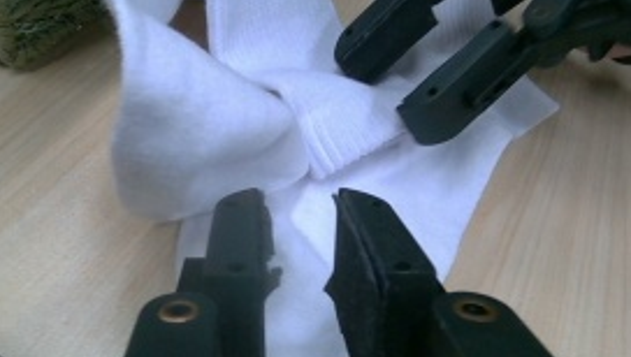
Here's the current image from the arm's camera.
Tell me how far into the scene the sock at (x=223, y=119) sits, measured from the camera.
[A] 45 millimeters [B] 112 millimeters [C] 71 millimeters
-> B
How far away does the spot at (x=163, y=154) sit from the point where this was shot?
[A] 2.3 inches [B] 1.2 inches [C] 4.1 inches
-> C
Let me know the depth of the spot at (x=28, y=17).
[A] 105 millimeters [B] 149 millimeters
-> B
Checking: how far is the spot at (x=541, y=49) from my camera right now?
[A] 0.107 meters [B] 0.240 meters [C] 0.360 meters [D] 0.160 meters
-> D
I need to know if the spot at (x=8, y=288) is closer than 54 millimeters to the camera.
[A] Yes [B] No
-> B
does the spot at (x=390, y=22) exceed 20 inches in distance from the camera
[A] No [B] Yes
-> A
